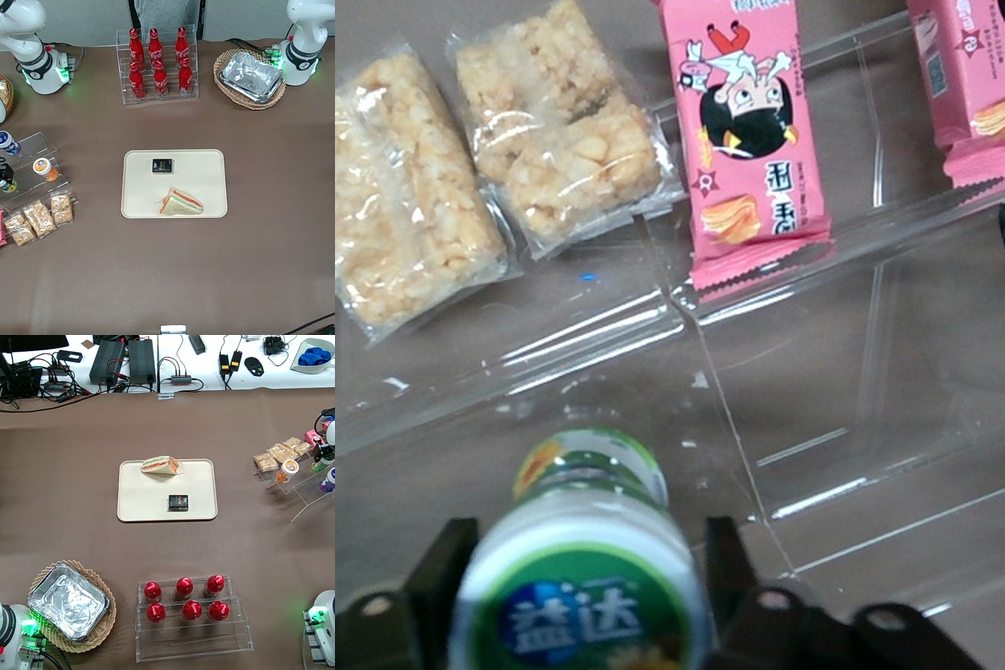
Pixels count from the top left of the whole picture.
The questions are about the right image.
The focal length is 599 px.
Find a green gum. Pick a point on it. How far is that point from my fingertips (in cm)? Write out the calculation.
Where the fingertips would meet: at (596, 538), depth: about 15.5 cm
Green gum: at (581, 613), depth: about 12.1 cm
Ahead = object depth - fingertip depth = 12.1 - 15.5 = -3.4 cm
Right of the fingertips: about -0.1 cm
Down from the fingertips: about 0.4 cm
Total distance = sqrt(ahead^2 + right^2 + down^2) = sqrt((-3.4)^2 + (-0.1)^2 + 0.4^2) = 3.4 cm
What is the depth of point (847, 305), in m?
0.288
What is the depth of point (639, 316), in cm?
28.4
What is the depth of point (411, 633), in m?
0.099
